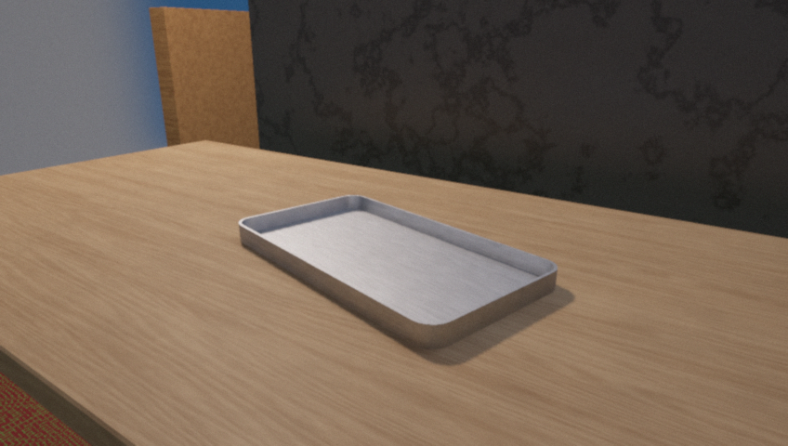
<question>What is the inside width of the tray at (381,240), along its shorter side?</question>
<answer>Roughly 178 mm.</answer>
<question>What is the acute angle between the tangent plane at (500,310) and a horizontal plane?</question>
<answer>Roughly 90°.</answer>
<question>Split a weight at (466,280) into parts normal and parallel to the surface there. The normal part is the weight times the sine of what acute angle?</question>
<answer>Roughly 90°.</answer>
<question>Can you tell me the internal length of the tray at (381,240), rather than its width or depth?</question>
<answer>Roughly 329 mm.</answer>
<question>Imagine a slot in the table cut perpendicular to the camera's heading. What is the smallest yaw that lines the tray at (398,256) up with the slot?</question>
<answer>Roughly 49°.</answer>
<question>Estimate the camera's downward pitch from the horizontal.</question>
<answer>Roughly 19°.</answer>
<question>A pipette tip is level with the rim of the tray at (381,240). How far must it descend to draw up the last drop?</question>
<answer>Roughly 19 mm.</answer>
